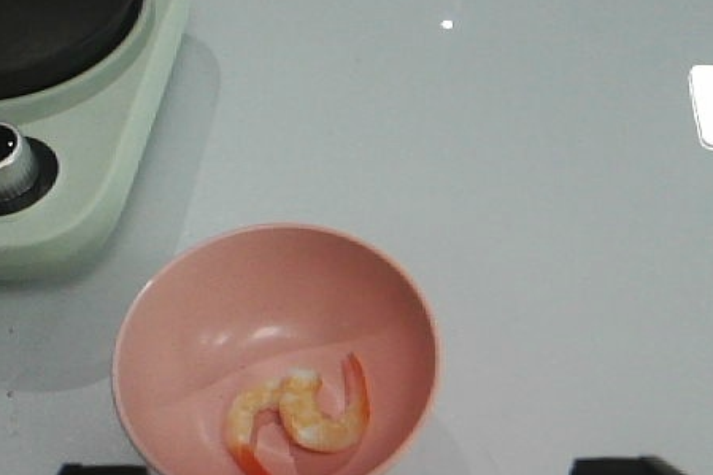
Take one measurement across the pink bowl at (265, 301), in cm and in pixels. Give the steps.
Physical span ≈ 13.2 cm
Edge pixels: (113, 367), (437, 367)
Apparent span = 437 - 113 = 324 px
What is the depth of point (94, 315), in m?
0.402
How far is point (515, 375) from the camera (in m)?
0.385
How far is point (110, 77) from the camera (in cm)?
41.2
